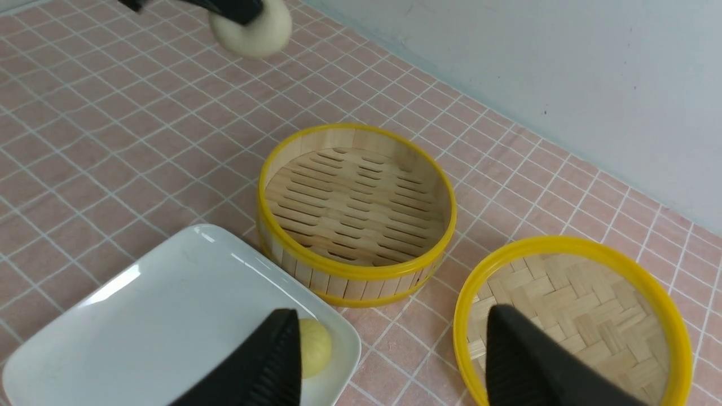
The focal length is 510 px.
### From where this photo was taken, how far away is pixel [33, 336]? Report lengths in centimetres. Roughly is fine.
It's about 45 centimetres away.

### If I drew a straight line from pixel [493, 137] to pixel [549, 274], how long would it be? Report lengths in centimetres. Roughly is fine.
Best guess: 27 centimetres.

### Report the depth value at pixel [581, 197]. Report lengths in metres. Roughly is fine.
0.71 metres, roughly.

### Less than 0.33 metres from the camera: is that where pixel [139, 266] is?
no

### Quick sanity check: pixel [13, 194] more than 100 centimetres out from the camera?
no

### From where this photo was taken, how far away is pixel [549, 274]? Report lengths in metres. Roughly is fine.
About 0.57 metres.

